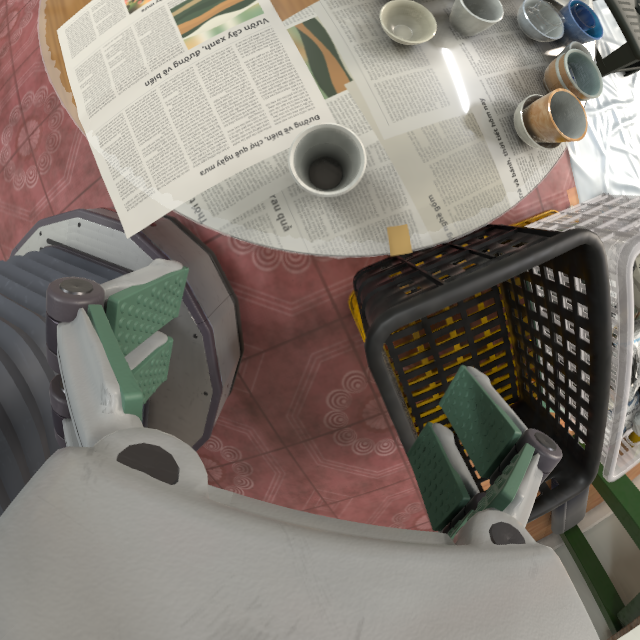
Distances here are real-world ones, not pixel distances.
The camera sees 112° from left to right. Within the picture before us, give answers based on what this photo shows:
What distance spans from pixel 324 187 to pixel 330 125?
0.379 ft

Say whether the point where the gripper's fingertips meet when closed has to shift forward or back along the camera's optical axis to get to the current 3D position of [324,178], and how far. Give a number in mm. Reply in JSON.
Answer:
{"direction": "forward", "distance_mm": 210}

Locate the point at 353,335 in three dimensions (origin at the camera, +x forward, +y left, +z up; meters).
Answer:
(0.791, -0.081, -0.037)

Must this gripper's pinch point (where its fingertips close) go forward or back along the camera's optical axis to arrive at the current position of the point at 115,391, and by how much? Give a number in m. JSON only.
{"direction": "back", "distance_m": 0.083}

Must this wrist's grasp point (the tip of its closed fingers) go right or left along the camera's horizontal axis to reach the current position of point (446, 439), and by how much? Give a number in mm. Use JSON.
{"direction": "right", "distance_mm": 56}

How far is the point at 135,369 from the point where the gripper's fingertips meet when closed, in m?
0.065

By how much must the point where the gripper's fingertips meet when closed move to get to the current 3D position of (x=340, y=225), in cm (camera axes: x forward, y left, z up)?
(23.2, -2.7, 12.8)

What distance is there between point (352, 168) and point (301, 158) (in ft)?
0.160

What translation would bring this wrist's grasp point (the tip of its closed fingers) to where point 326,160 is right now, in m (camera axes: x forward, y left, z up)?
(0.204, -0.011, 0.196)

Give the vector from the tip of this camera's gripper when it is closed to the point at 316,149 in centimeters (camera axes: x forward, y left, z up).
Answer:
(16.8, 0.0, 19.0)

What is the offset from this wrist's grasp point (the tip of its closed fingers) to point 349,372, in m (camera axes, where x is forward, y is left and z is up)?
(0.698, -0.079, -0.112)

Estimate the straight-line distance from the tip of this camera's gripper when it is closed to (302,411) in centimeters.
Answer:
77.4

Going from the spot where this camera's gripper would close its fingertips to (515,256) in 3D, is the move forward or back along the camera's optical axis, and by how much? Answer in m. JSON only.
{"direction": "forward", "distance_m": 0.141}

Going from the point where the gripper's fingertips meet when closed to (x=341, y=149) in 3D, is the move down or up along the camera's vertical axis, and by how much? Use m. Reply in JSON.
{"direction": "up", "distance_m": 0.185}

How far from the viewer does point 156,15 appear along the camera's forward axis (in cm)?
25.8

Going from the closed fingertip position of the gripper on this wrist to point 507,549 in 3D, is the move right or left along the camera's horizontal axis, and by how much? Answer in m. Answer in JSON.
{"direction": "right", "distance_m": 0.033}

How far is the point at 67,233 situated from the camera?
0.453m

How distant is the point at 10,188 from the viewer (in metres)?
0.639

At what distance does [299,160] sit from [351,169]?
0.051 metres

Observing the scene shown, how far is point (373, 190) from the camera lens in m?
0.346
